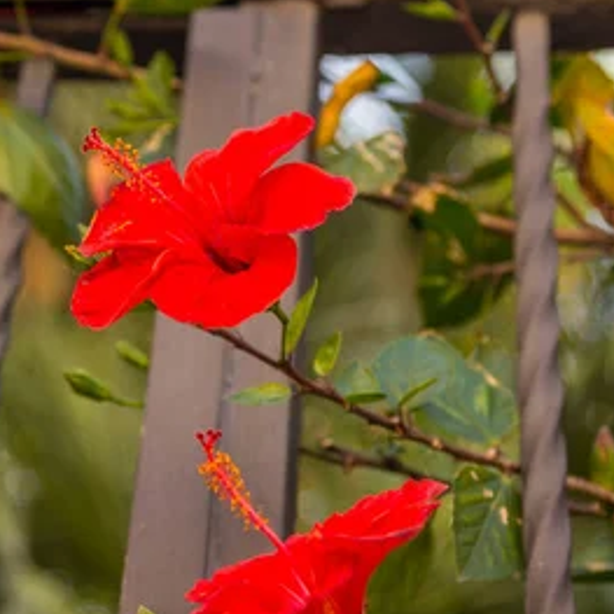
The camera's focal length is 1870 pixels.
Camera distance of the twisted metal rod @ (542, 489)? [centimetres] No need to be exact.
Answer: Depth: 73 cm.
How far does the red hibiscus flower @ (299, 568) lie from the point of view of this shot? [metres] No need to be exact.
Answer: Looks like 0.62 m.
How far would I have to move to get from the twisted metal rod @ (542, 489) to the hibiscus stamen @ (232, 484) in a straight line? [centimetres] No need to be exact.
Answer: Roughly 14 cm.
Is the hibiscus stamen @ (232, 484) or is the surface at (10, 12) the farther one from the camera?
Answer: I think the surface at (10, 12).
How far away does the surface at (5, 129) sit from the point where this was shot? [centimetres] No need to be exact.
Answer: Roughly 85 cm from the viewpoint.
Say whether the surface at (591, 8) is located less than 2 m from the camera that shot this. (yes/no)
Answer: Yes
